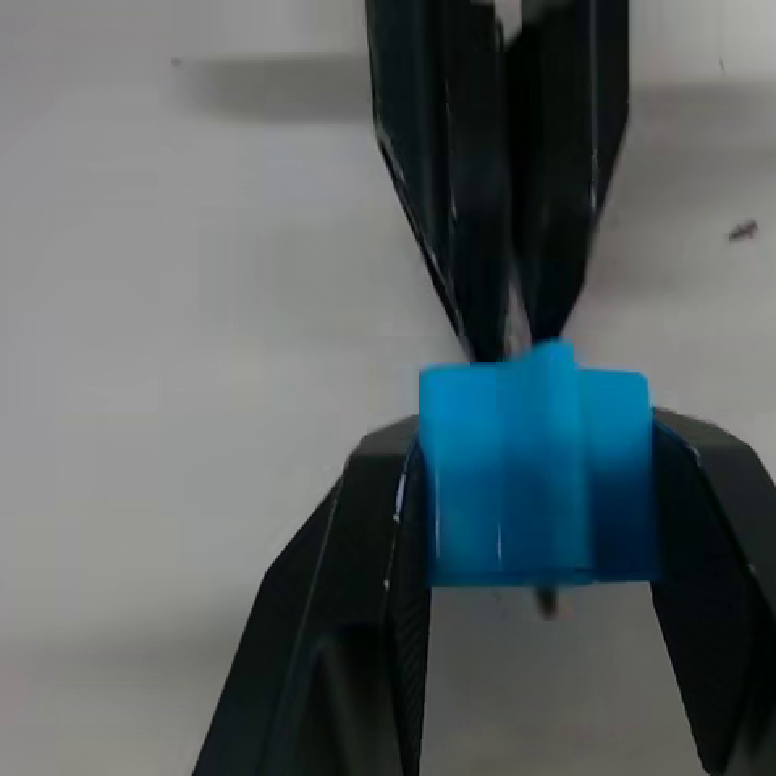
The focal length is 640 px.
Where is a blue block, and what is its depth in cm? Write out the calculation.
Location: (535, 477)
Opposite edges: (530, 351), (548, 587)
Apparent span = √((548 − 530)² + (587 − 351)²) = 237 px
Actual span ≈ 2.9 cm
Distance from the camera = focal length × actual span ÷ apparent span = 640 × 2.9 ÷ 237 = 7.8 cm
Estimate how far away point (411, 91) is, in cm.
8.3
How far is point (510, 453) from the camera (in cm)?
8.0
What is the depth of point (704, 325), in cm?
11.4
